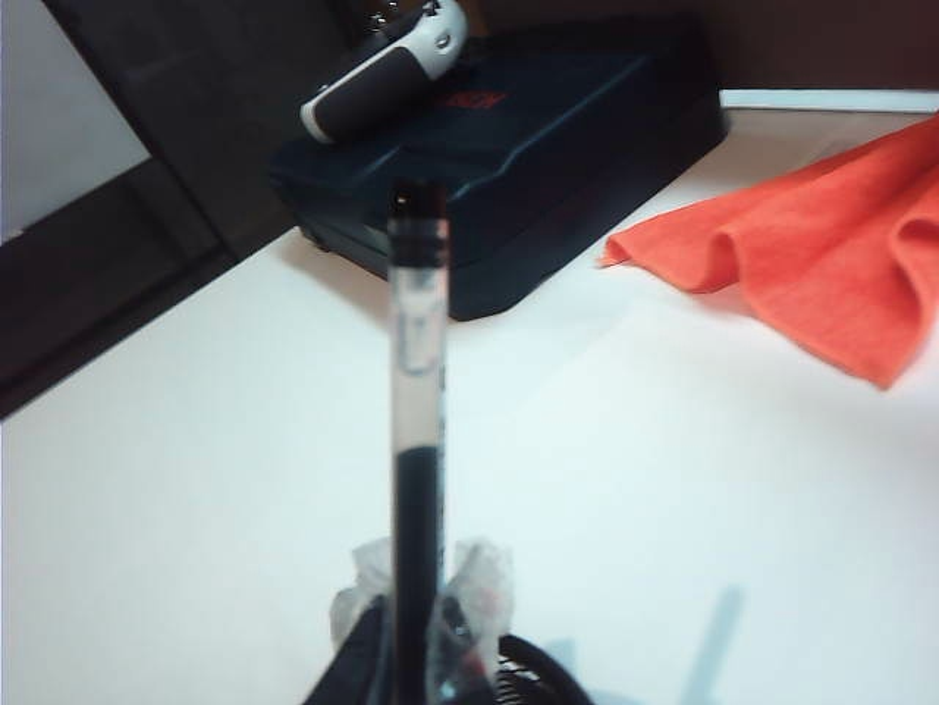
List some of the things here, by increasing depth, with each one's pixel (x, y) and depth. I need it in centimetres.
1. orange cloth: [838, 254], 35.0 cm
2. dark blue tool case: [542, 140], 42.6 cm
3. black and white handheld tool: [402, 58], 53.8 cm

